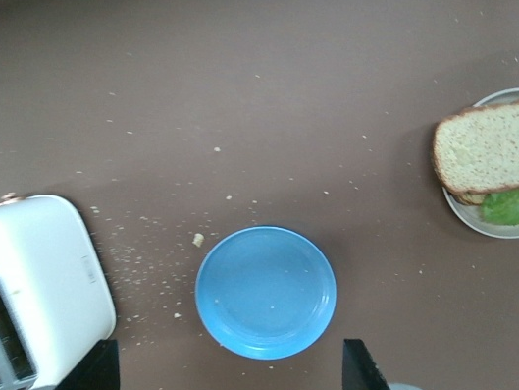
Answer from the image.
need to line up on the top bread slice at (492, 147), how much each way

It needs 0.302 m right and 0.104 m up.

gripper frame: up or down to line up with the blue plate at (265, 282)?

It's down in the gripper's frame.

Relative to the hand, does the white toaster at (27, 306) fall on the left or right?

I'm going with left.

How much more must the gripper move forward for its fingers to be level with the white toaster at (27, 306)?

Approx. 0.228 m.

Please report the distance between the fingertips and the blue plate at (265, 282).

I'd put it at 0.389 m.

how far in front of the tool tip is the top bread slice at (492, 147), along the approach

About 0.315 m along the axis.

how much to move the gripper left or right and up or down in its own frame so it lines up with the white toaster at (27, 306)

Shift 0.231 m left and 0.067 m down.

